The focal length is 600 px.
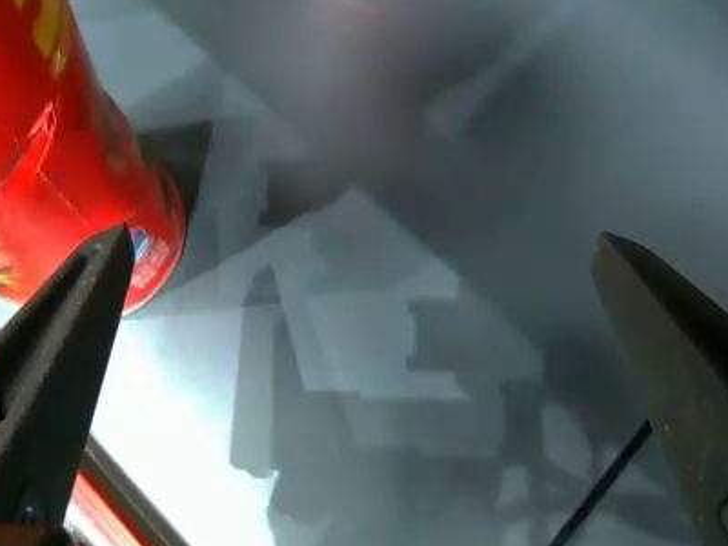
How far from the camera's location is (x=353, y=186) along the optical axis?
231mm

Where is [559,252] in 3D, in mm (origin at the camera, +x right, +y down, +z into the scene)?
(74, -8, 232)

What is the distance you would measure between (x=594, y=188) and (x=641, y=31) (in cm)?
8.3

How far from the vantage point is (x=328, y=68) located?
0.807 ft

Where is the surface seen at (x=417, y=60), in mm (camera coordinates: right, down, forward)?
(22, -90, 252)

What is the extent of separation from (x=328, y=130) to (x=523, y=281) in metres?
0.096

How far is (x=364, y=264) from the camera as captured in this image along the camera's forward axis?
0.727 feet

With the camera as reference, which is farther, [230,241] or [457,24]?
[457,24]

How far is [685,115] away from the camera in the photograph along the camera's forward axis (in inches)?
10.15

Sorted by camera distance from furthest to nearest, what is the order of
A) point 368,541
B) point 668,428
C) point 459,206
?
point 459,206
point 368,541
point 668,428

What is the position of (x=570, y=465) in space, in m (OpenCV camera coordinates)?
(0.070, 0.066, 0.208)

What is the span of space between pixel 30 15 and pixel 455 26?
0.203 metres

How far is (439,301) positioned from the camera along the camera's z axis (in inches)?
8.69

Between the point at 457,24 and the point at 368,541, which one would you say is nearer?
the point at 368,541

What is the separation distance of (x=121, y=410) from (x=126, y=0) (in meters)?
0.172

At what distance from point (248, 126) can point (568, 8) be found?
0.506 feet

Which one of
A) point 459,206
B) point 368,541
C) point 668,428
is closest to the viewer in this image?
point 668,428

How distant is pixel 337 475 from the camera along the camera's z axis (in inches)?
7.78

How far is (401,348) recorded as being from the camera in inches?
8.41

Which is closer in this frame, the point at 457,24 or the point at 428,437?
the point at 428,437

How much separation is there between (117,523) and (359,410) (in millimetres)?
86

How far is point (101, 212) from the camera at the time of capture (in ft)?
0.470

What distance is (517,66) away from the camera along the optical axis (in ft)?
0.843
